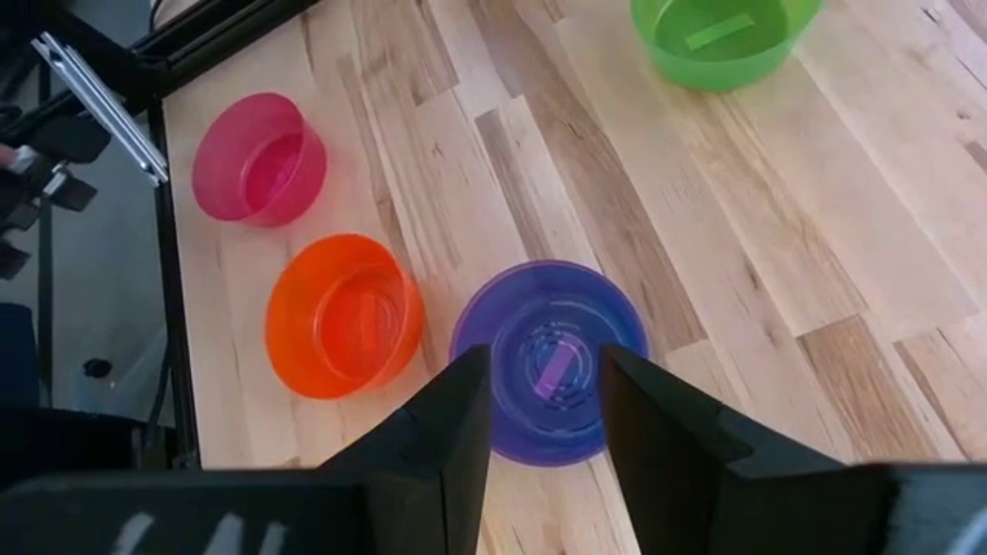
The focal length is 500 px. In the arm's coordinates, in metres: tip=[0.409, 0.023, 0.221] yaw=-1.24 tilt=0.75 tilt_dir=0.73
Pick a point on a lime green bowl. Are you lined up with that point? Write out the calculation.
Lime green bowl: at (717, 40)
Going straight down, the gripper lands at: (645, 416)
Gap right in the picture ~ 0.075 m
Gap up in the picture ~ 0.261 m
Picture right, in the arm's axes = (cos(yaw), sin(yaw)) = (cos(-1.24), sin(-1.24)) = (0.325, -0.946)
Picture up, in the arm's axes = (-sin(yaw), cos(yaw)) = (0.946, 0.325)
Move = gap right * picture right + gap up * picture up = 0.075 * (0.325, -0.946) + 0.261 * (0.946, 0.325) = (0.271, 0.014) m
Target = tip + move = (0.409, 0.023) + (0.271, 0.014) = (0.680, 0.037) m
Distance to move = sqrt(0.271**2 + 0.014**2) = 0.271 m
Lined up (within 0.02 m)? 0.271 >= 0.02, so no
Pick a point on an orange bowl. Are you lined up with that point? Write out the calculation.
Orange bowl: at (344, 307)
Going straight down, the gripper lands at: (645, 416)
Gap right in the picture ~ -0.226 m
Gap up in the picture ~ 0.088 m
Picture right, in the arm's axes = (cos(yaw), sin(yaw)) = (cos(-1.24), sin(-1.24)) = (0.325, -0.946)
Picture up, in the arm's axes = (-sin(yaw), cos(yaw)) = (0.946, 0.325)
Move = gap right * picture right + gap up * picture up = -0.226 * (0.325, -0.946) + 0.088 * (0.946, 0.325) = (0.010, 0.242) m
Target = tip + move = (0.409, 0.023) + (0.010, 0.242) = (0.419, 0.265) m
Distance to move = sqrt(0.010**2 + 0.242**2) = 0.242 m
Lined up (within 0.02 m)? 0.242 >= 0.02, so no
